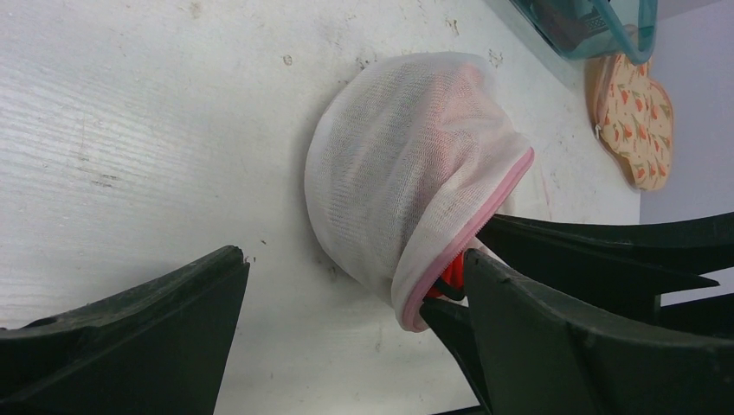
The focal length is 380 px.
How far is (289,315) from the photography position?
23.9cm

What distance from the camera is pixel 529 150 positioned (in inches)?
7.08

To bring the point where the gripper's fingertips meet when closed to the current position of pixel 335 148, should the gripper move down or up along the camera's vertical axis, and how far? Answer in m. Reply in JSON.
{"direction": "up", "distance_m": 0.053}

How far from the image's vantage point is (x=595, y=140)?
562mm

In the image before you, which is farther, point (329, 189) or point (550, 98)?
point (550, 98)

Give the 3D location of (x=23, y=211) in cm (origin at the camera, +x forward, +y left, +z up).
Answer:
(15.9, 14.7, 0.0)

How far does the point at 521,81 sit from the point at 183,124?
37.1 cm

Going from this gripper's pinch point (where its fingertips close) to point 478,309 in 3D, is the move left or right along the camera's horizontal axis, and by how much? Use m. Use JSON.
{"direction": "right", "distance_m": 0.044}

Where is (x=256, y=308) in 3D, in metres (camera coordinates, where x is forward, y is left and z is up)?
(0.225, 0.065, -0.058)

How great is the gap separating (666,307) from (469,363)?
9.8cm

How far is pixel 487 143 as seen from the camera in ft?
0.602

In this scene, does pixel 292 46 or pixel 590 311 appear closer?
pixel 590 311

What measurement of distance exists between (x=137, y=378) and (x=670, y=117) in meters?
0.886

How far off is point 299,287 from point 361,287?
2.02 inches

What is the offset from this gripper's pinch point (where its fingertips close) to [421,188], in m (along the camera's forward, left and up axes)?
(0.027, -0.031, 0.028)

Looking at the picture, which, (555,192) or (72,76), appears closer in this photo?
(72,76)

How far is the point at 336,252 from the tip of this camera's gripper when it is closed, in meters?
0.068

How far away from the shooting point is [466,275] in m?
0.145

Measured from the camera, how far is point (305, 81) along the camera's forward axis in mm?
248

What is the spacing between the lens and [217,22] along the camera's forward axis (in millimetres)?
212

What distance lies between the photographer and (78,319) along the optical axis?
0.076 meters

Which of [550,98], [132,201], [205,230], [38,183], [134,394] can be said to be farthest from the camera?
[550,98]

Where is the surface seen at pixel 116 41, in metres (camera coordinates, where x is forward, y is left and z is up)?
(0.181, 0.122, 0.083)

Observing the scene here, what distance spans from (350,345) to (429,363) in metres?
0.091

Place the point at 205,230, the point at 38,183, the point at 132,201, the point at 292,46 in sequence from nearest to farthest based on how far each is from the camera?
the point at 38,183 → the point at 132,201 → the point at 205,230 → the point at 292,46

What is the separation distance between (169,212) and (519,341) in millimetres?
177

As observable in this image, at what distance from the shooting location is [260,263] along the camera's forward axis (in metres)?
0.227
